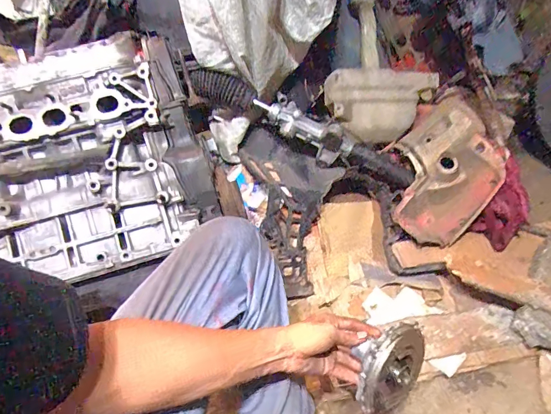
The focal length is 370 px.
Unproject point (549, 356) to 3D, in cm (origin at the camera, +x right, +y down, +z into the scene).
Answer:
(55.0, 30.0, 75.1)

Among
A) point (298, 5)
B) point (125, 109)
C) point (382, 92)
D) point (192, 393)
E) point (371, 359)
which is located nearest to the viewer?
point (192, 393)

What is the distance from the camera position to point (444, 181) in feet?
2.934

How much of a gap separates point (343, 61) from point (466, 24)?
319 millimetres

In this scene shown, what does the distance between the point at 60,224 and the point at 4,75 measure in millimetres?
291

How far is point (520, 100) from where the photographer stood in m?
1.039

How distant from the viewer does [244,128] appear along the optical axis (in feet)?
3.332

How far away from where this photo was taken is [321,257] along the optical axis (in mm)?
914

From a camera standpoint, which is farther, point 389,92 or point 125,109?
point 389,92

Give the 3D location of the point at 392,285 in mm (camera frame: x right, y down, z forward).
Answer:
(273, 182, 869)

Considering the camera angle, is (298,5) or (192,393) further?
(298,5)

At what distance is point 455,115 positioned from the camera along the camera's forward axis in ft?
2.927

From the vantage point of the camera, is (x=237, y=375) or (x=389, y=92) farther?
(x=389, y=92)

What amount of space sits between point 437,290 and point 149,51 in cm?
79.3

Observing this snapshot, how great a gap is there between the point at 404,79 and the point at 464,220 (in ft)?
1.312

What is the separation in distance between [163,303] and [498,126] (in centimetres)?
93.3

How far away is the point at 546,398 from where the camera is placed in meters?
0.711

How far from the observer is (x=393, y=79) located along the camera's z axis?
0.999 meters

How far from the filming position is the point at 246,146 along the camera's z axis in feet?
3.387

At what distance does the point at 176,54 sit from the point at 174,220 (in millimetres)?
419

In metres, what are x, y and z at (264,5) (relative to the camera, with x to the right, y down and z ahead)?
(-0.024, -0.457, 0.847)

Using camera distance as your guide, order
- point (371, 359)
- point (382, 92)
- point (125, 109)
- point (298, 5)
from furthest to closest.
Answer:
point (382, 92)
point (298, 5)
point (125, 109)
point (371, 359)

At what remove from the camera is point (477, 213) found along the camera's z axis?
872mm
